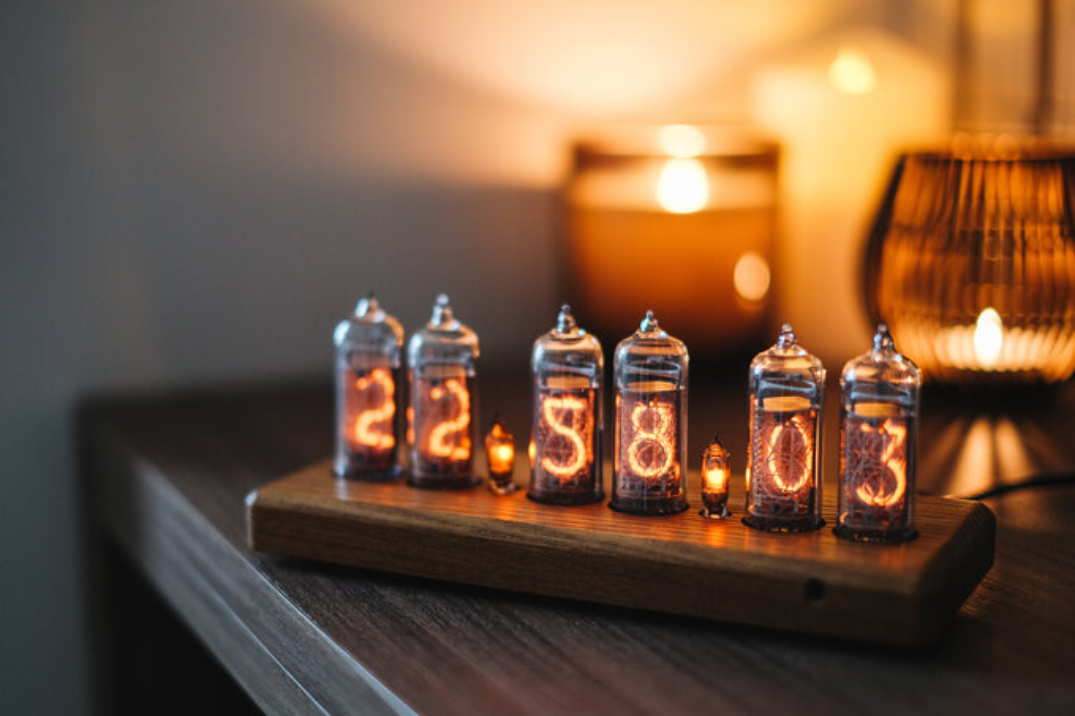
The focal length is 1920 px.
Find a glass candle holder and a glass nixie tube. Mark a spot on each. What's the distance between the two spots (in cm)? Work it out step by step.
Glass candle holder: at (680, 217), depth ≈ 71.7 cm
Glass nixie tube: at (878, 444), depth ≈ 47.2 cm
Gap across the image ≈ 8.0 cm
Depth gap = 71.7 - 47.2 = 24.5 cm
Total distance = √(gap across the image² + depth gap²) = √(8.0² + 24.5²) = 25.8 cm
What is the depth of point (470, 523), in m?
0.490
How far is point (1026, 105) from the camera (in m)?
0.811
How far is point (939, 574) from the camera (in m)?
0.445
